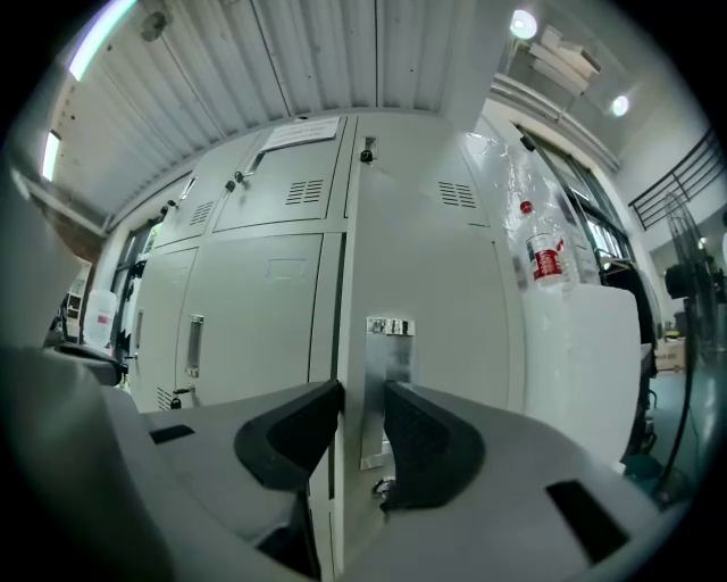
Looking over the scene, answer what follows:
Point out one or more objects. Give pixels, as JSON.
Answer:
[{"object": "metal handle", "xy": [391, 364]}]

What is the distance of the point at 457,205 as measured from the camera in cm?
27.6

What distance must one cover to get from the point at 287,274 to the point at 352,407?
0.21m

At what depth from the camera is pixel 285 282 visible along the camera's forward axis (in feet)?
0.81

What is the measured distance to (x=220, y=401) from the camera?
0.20 metres

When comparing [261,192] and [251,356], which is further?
[261,192]

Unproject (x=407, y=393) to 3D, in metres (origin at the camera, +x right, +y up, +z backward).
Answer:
(0.024, -0.058, -0.089)

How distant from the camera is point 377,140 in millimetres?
337

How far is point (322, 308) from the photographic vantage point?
235 millimetres

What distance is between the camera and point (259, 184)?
12.43 inches

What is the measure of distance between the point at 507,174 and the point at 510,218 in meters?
0.17

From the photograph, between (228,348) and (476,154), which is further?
(476,154)

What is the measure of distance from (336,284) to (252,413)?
0.20 m

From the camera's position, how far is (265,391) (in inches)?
8.05

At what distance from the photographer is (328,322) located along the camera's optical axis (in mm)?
229

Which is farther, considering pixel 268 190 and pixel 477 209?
pixel 268 190

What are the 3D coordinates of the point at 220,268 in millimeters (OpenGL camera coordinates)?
(-268, 46, -262)

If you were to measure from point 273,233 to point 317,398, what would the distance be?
287mm
